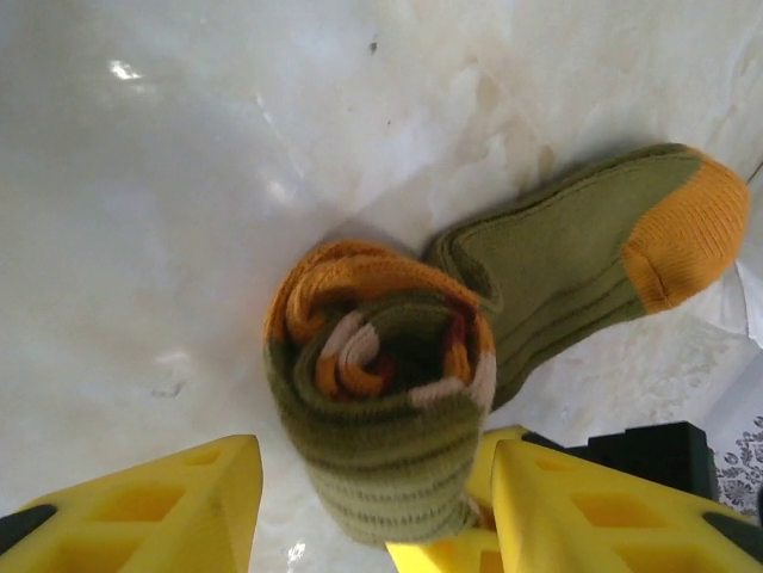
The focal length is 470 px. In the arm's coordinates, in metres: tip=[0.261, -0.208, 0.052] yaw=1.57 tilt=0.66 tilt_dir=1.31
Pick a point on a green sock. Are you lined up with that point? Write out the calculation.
Green sock: at (615, 244)
Going straight down, the gripper lands at: (377, 461)
Offset right in the picture ≈ 0.122 m
Offset up in the picture ≈ 0.000 m
Picture right, in the arm's axes = (cos(yaw), sin(yaw)) = (cos(1.57), sin(1.57)) = (0.001, 1.000)
Picture up, in the arm's axes = (-sin(yaw), cos(yaw)) = (-1.000, 0.001)
Move = offset right * picture right + offset up * picture up = 0.122 * (0.001, 1.000) + 0.000 * (-1.000, 0.001) = (0.000, 0.122) m
Target = tip + move = (0.261, -0.208) + (0.000, 0.122) = (0.261, -0.086) m
Distance to move = sqrt(0.000^2 + 0.122^2) = 0.122 m
Lined up (within 0.02 m)? 0.122 >= 0.02, so no
